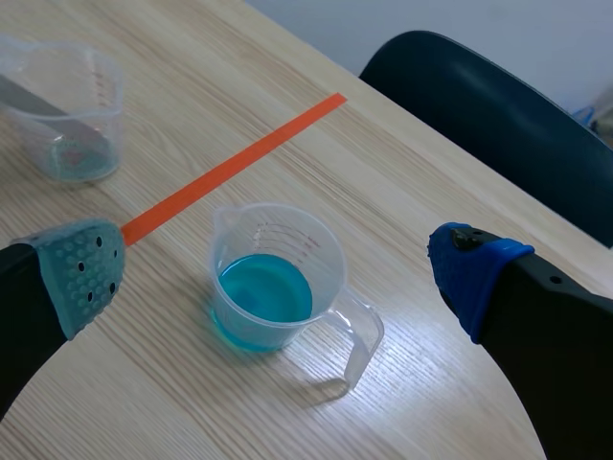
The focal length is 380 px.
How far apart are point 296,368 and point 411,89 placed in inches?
17.95

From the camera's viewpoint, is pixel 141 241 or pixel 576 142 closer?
pixel 141 241

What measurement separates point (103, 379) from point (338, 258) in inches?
7.13

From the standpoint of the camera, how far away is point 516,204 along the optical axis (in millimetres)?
498

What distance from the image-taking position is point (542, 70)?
4.592ft

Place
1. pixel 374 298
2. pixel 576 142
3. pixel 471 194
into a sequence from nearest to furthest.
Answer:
pixel 374 298 < pixel 471 194 < pixel 576 142

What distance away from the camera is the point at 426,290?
37.4 centimetres

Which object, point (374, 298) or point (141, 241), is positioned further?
point (374, 298)

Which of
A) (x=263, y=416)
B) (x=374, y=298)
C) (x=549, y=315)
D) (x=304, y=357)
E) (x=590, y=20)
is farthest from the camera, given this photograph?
(x=590, y=20)

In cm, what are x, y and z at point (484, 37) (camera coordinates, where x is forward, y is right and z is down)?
(119.4, 55.3, -61.3)

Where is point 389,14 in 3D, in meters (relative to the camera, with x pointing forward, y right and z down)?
(1.036, 0.214, -0.594)

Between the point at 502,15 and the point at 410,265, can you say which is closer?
the point at 410,265

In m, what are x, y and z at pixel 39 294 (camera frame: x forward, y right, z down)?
(0.078, -0.057, 0.014)

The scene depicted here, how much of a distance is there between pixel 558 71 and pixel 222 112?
152.7cm

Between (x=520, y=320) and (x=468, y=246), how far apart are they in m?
0.021

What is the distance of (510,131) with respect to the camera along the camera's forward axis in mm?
547

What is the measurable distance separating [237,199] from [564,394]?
0.332 m

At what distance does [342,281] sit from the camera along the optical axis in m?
0.251

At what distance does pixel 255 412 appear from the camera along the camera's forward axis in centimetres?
26.8

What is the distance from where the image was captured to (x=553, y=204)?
1.740 ft

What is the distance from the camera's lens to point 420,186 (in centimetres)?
46.3

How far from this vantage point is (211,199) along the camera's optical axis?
36.4cm

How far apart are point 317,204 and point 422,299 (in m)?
0.143
